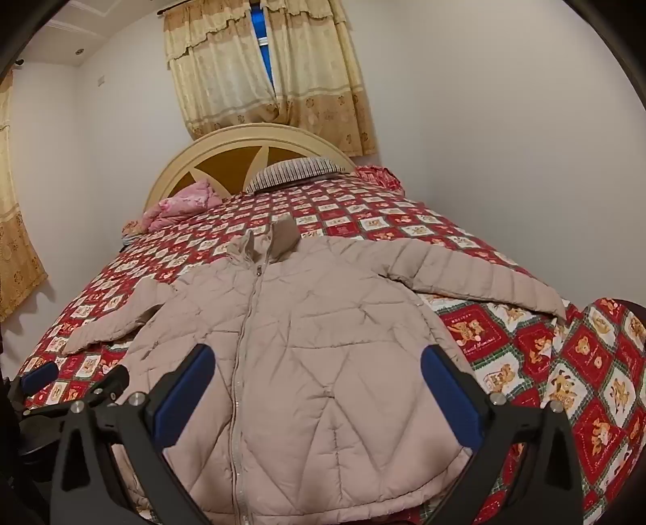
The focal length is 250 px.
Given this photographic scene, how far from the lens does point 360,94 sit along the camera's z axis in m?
1.32

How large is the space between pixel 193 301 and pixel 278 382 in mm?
253

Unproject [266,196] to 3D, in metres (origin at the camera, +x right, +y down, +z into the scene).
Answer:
(-0.256, -0.410, 1.215)

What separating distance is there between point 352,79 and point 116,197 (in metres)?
1.89

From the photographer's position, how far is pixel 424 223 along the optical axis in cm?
58.1

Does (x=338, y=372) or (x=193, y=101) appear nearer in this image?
(x=338, y=372)

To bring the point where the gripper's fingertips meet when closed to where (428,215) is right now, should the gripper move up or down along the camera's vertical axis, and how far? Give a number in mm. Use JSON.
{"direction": "up", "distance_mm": 206}

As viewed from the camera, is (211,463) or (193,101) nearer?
(211,463)

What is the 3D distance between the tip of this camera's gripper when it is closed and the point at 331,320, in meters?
0.16

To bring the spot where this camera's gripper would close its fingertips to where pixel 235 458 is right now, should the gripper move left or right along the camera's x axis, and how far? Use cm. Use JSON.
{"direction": "left", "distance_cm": 6.9}

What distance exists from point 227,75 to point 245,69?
0.12 meters

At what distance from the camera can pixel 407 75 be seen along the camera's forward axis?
4.190 feet

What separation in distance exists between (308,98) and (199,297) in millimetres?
1490

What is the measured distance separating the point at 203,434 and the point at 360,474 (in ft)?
0.47

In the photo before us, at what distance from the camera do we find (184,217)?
3.920ft

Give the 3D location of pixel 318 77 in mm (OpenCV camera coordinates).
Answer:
(16, -1280, 1227)

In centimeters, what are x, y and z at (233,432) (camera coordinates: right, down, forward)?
(-7.4, 14.0, 18.1)

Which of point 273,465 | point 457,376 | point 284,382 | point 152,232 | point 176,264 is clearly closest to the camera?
point 457,376

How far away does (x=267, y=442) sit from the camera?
0.17m

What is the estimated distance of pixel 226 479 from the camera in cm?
14.5

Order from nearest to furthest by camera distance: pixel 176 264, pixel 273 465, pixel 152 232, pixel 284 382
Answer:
pixel 273 465 < pixel 284 382 < pixel 176 264 < pixel 152 232

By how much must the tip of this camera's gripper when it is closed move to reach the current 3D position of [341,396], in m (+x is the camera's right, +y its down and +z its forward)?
(0.021, 0.068, 0.067)

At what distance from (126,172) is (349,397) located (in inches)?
77.92

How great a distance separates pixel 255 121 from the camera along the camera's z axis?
133.6cm

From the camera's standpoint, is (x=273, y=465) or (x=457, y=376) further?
(x=273, y=465)

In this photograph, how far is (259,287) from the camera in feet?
1.29

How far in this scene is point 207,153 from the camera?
53.28 inches
